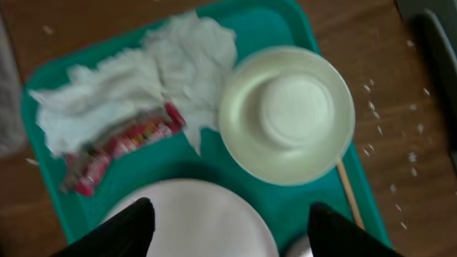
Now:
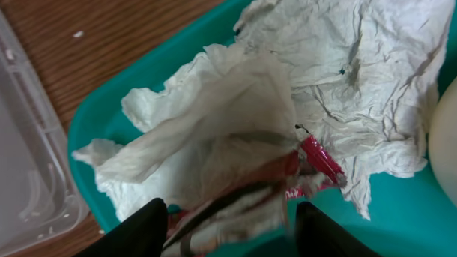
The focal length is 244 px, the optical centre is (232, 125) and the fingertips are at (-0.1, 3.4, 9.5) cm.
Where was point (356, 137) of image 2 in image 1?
[195, 106]
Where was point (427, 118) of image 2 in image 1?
[219, 102]
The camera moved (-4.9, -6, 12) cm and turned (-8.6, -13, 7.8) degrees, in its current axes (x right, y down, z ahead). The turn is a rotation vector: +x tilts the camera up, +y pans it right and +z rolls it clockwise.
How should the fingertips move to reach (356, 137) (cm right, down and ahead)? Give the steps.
Match in image 1: (195, 106)
Lens distortion: small
With the camera's turn undone = (195, 106) rotated by (8.6, 13, -7.8) degrees = (246, 70)
Parallax in x = 246 - 356 = -110 px
Pixels from centre = 246 - 232 = 14 px
Depth = (focal length * move right - pixels from centre * move ahead) / parallax = (244 * (-4.9) - 14 * 12) / (-110) = (-1195.6 - 168) / (-110) = -1363.6 / (-110) = 12.4 cm
Right of the camera = (x - centre x) * depth / focal length = (356 - 232) * 12.4 / 244 = 6.3 cm
Down from the camera = (y - centre y) * depth / focal length = (137 - 125) * 12.4 / 244 = 0.6 cm
Offset = (right, down, depth) - fingertips = (6.3, 0.6, 12.4) - (-0.1, 3.4, 9.5) = (6.4, -2.8, 2.9) cm
If I closed now, would that point be between the fingertips? no
